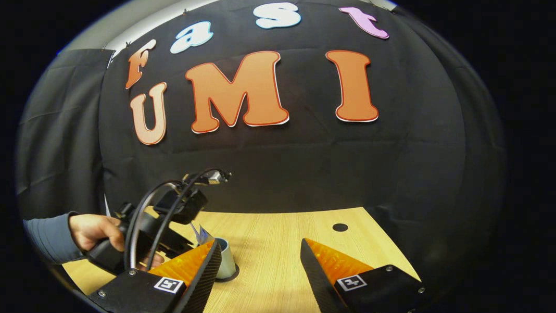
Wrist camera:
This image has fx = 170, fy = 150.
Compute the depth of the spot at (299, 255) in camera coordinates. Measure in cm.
~37.5 cm
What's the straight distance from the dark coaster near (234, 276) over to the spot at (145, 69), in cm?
~108.8 cm
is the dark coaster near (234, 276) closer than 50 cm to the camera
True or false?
True
